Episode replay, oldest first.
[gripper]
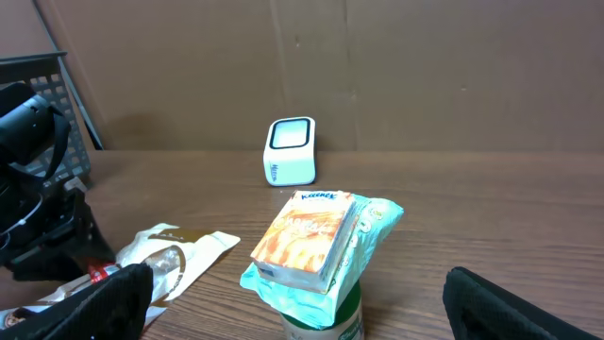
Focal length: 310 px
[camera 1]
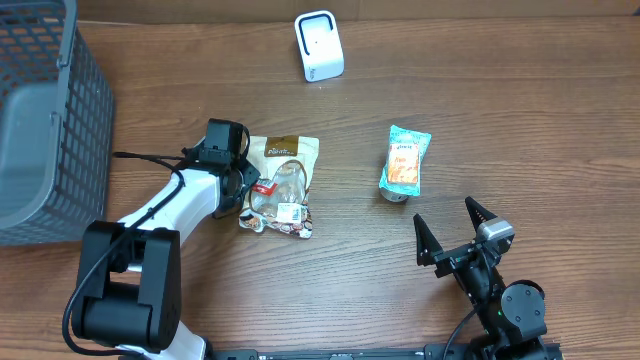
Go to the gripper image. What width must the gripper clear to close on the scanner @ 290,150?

It measures about 9.2 centimetres.

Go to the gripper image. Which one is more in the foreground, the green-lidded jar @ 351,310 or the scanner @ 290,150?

I'd say the green-lidded jar.

